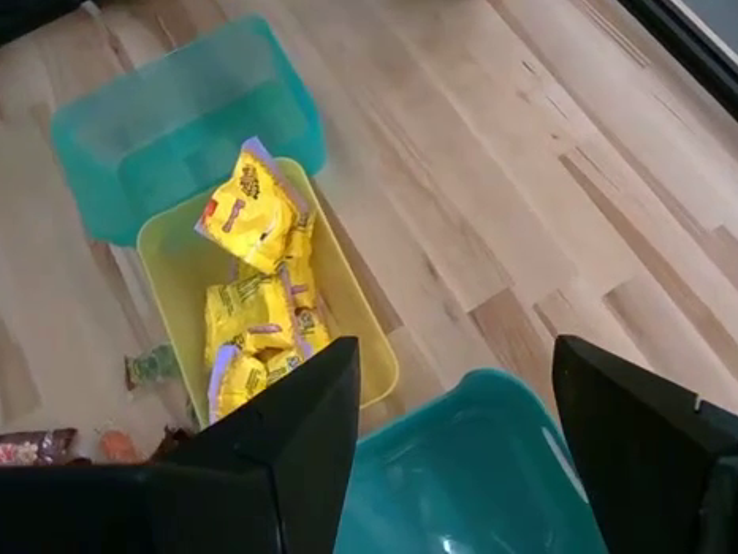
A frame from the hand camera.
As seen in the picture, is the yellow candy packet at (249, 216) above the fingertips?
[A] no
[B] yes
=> [B] yes
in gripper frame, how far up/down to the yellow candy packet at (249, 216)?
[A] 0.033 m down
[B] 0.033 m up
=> [A] 0.033 m down
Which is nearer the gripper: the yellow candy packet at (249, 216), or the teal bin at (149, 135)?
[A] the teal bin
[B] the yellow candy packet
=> [B] the yellow candy packet
